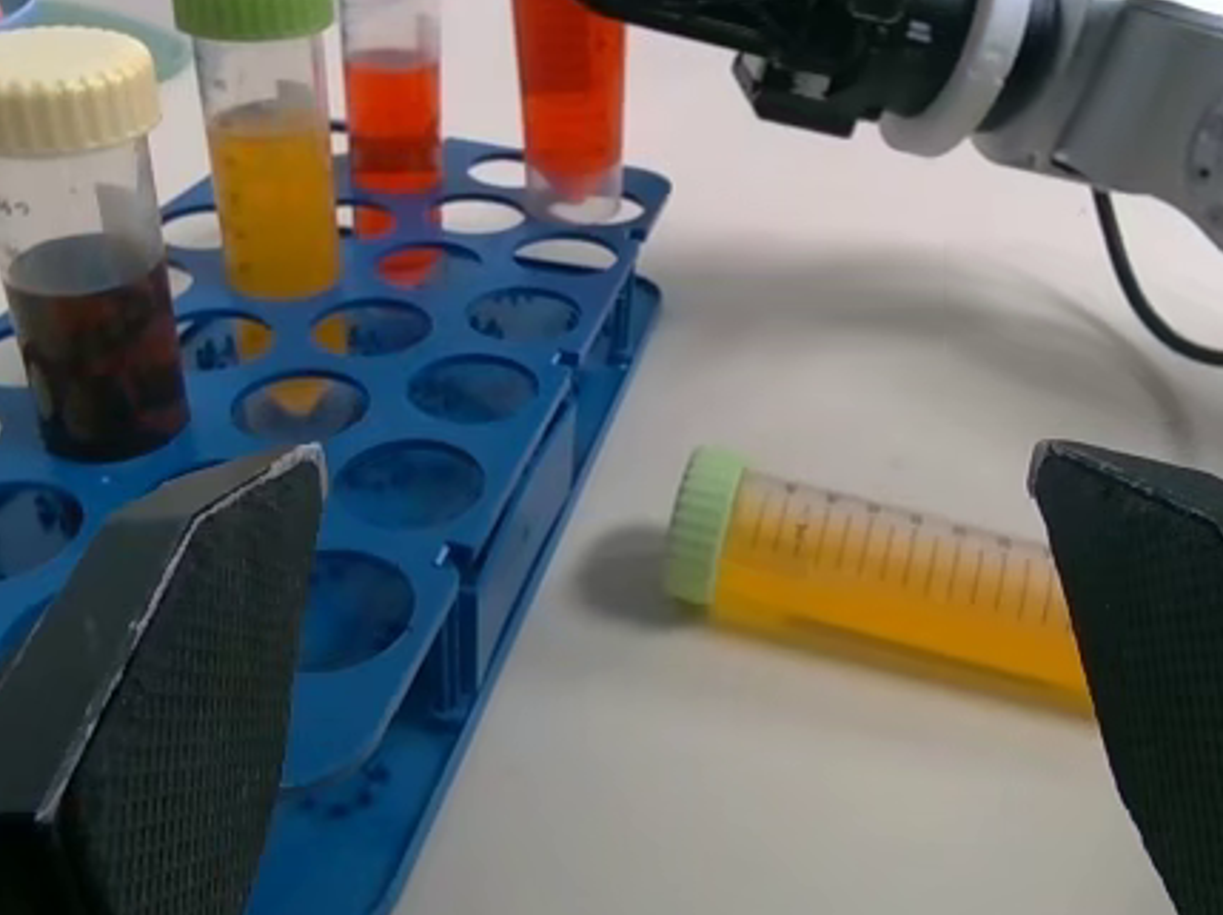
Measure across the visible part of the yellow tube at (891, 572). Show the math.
True span ≈ 3.4 cm
Opposite edges: (865, 661), (910, 511)
Span in pixels = √((910 - 865)² + (661 - 511)²) = 157 px
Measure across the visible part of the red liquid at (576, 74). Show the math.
True span ≈ 2.9 cm
Opposite edges: (519, 79), (624, 70)
Span in pixels = √((624 - 519)² + (79 - 70)²) = 105 px
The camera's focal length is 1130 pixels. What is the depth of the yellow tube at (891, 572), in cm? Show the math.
Distance = focal length × true span / span in pixels = 1130 × 3.4 / 157 = 24.5 cm
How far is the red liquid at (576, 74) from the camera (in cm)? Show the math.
Distance = focal length × true span / span in pixels = 1130 × 2.9 / 105 = 31.2 cm
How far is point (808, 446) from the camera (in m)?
0.304
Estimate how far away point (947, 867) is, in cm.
19.7
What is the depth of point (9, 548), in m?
0.215
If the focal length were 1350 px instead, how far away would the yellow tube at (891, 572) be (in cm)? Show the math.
Distance = focal length × true span / span in pixels = 1350 × 3.4 / 157 = 29.2 cm
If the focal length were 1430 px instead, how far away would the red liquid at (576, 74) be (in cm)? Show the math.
Distance = focal length × true span / span in pixels = 1430 × 2.9 / 105 = 39.5 cm
